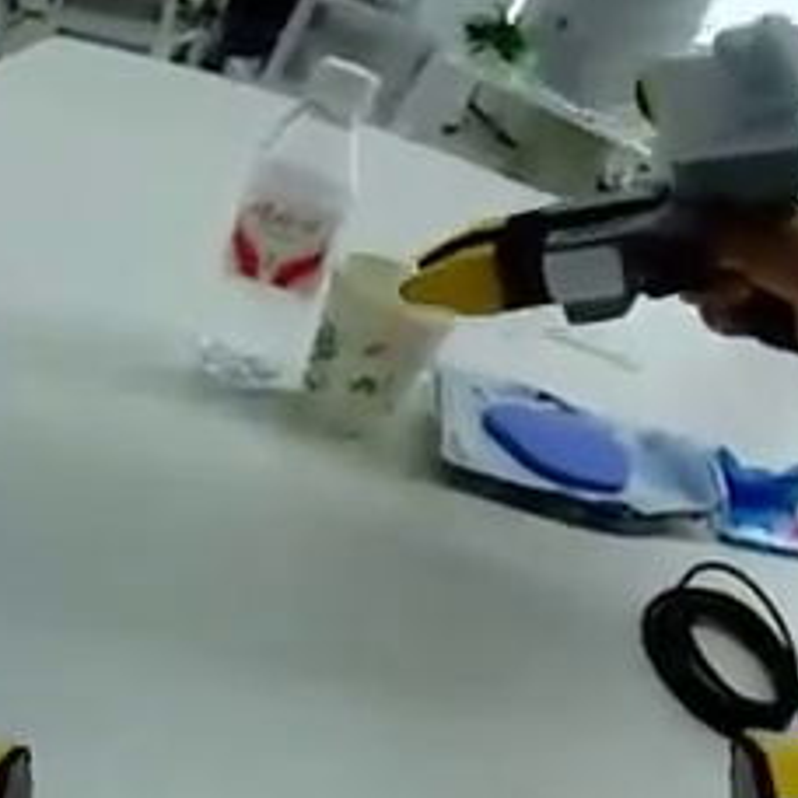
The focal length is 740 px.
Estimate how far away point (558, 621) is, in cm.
34.4
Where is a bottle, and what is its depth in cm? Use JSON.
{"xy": [299, 190], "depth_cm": 33.3}
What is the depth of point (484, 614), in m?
0.329
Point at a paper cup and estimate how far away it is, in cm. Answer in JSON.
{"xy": [376, 344], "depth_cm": 36.7}
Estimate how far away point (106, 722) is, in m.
0.220
